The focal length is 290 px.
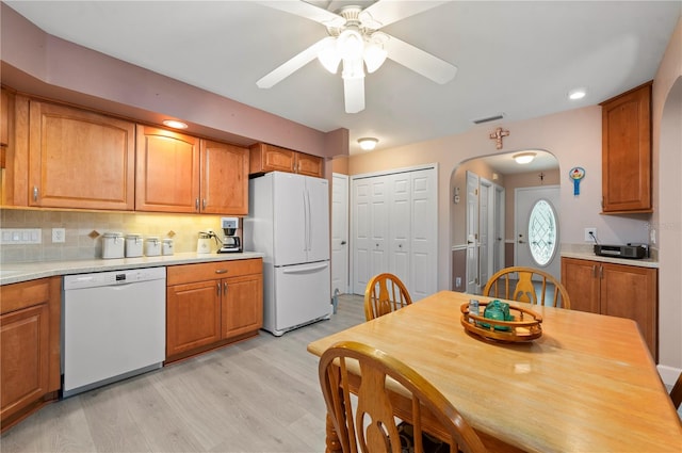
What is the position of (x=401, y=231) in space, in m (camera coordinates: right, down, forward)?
(0.92, 0.08, 4.40)

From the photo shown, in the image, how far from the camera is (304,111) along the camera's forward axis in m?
3.00

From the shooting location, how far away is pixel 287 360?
2523 millimetres

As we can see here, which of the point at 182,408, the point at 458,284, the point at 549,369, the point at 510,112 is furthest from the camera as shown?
the point at 458,284

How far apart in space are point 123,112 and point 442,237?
3.67m

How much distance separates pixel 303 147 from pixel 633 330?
3102 millimetres

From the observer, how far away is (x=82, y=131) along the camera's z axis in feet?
7.13

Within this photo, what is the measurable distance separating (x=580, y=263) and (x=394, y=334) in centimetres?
250

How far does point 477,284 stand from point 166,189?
197 inches

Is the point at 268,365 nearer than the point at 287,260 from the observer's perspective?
Yes

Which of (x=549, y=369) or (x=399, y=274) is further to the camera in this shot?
(x=399, y=274)

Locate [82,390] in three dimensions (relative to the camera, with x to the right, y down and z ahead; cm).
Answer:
(-179, 114, 200)

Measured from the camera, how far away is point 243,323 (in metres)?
2.89

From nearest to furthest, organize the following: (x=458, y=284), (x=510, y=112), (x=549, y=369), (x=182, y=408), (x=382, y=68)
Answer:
1. (x=549, y=369)
2. (x=182, y=408)
3. (x=382, y=68)
4. (x=510, y=112)
5. (x=458, y=284)

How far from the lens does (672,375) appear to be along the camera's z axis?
220 centimetres

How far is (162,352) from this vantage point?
2.33 m

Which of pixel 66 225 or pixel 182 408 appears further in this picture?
pixel 66 225

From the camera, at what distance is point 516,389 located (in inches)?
31.6

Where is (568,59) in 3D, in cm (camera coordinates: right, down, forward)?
(163, -120, 207)

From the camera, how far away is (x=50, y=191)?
6.70 ft

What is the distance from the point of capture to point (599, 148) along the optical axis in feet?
9.25

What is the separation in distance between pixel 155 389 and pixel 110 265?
941 millimetres

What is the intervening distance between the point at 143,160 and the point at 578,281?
4073 millimetres
